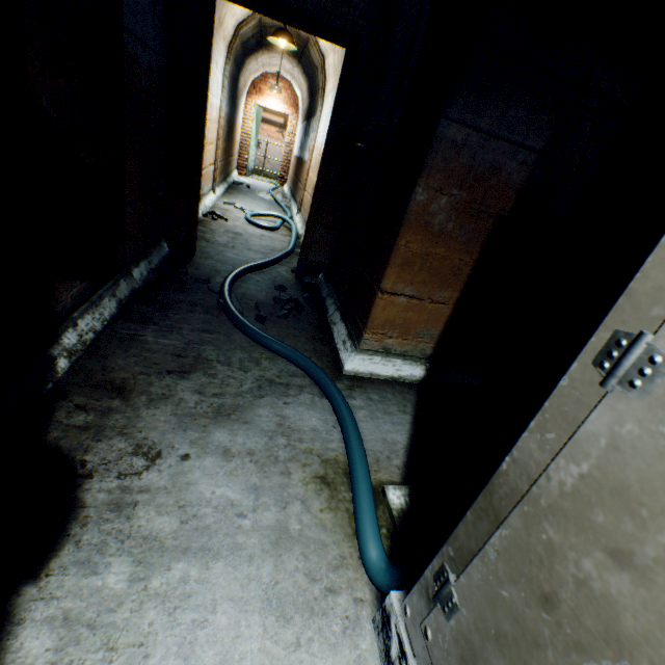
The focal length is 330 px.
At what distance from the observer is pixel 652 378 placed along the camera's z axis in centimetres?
45

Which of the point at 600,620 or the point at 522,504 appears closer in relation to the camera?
the point at 600,620

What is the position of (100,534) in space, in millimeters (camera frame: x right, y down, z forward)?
(-765, 665, 1095)

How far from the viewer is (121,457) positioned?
1.35m

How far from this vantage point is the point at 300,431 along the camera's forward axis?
1733 millimetres

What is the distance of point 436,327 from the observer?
2371 mm

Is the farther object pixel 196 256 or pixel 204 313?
pixel 196 256

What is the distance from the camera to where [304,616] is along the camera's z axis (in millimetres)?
1049

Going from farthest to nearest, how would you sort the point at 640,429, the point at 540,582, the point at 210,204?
the point at 210,204 → the point at 540,582 → the point at 640,429

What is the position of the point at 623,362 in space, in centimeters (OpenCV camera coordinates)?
(42, 4, 48)

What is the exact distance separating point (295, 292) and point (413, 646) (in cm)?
287

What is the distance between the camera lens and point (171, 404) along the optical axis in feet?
5.45

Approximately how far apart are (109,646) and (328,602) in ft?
2.04

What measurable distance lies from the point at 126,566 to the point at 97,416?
70 centimetres

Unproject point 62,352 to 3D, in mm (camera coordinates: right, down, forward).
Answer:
(-1337, 100, 1648)

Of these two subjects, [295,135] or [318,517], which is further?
[295,135]

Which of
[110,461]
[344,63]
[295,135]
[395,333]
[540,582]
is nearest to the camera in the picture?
[540,582]

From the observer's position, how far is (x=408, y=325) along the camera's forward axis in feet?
7.62

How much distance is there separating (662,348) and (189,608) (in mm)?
1301

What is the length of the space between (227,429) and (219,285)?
1686 millimetres

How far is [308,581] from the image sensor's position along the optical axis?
44.8 inches

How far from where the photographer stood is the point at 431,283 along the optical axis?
219 centimetres

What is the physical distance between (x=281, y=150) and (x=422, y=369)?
15.6m
